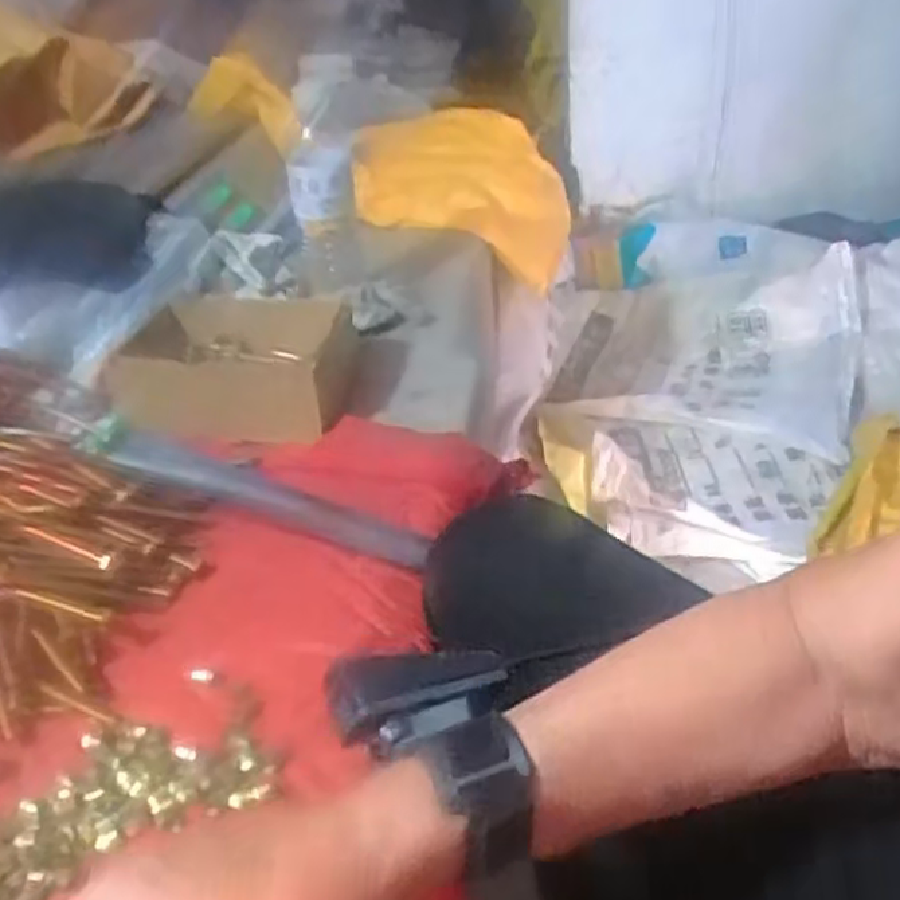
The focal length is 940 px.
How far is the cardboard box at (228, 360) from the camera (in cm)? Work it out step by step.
Endpoints: (103, 366), (355, 373)
True span ≈ 22.1 cm
Span in pixels = √((355 − 103)² + (373 − 366)²) = 252 px
Distance = focal length × true span / span in pixels = 940 × 22.1 / 252 = 82.4 cm
